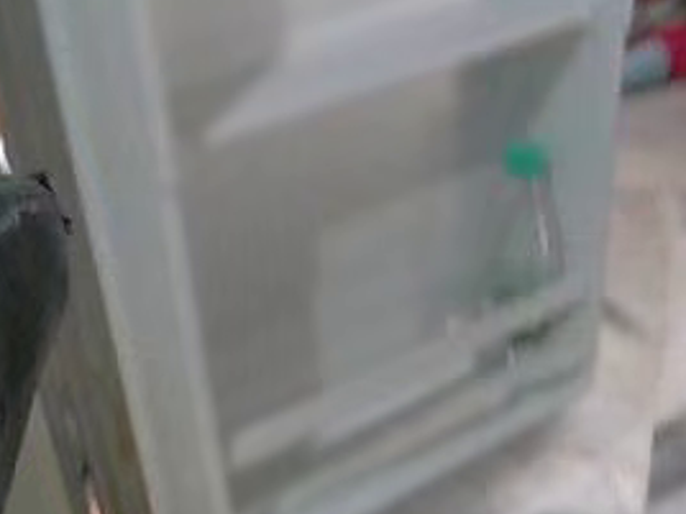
**Question:** which is nearer, the spot at pixel <31, 80> or the spot at pixel <177, 412>
**Answer:** the spot at pixel <31, 80>

**Question:** Which one's further back, the spot at pixel <615, 42> or the spot at pixel <93, 95>?
**Answer:** the spot at pixel <615, 42>

**Question:** Depth estimate for the green cap seen at <526, 159>, please.
**Answer:** 78.5 cm

